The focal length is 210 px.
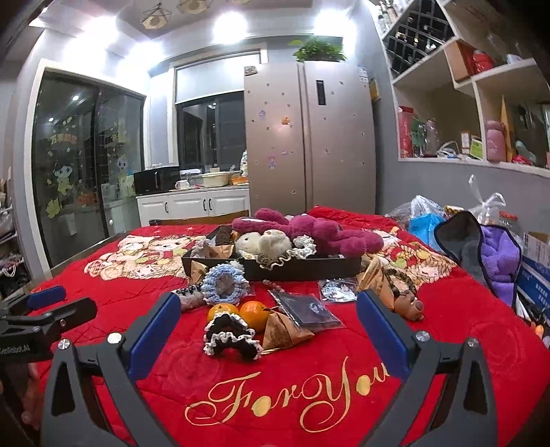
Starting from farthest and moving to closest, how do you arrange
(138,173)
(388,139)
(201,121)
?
(201,121)
(138,173)
(388,139)

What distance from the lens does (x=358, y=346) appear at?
18.8 centimetres

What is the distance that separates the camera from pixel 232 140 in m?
2.19

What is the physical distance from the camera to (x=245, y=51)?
1.76 m

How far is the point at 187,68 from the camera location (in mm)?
1899

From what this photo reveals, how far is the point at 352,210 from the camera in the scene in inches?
55.05

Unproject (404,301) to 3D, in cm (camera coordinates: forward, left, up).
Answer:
(21.8, -17.2, -9.0)

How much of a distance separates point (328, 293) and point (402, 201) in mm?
1092

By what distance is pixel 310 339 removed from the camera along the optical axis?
21.1cm

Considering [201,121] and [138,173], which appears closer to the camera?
[138,173]

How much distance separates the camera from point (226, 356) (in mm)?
190

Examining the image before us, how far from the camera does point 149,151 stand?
2.18 metres

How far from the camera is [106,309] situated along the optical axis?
248 mm

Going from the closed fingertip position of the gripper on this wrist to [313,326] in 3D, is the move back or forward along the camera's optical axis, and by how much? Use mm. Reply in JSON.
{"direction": "forward", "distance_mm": 82}

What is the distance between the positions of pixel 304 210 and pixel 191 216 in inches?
44.93

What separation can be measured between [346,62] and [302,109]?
0.77m

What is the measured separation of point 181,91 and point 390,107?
2273 mm

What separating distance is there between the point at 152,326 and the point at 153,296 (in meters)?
0.28

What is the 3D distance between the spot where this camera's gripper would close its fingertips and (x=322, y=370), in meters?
0.12

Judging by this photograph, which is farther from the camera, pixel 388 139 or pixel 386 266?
pixel 388 139

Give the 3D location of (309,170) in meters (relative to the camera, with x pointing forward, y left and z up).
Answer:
(1.367, -0.272, 0.404)

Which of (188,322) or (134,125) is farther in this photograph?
(134,125)

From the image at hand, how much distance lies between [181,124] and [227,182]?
3.487 feet

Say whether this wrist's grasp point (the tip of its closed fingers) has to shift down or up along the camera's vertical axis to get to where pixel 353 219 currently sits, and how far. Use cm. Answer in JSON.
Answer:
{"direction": "up", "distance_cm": 7.0}

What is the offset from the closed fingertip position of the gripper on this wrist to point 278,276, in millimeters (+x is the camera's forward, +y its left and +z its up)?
(212, -15, -40)

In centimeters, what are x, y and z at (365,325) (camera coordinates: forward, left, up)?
(9.3, -5.0, -4.9)

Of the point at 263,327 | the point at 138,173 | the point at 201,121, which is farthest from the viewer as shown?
the point at 201,121
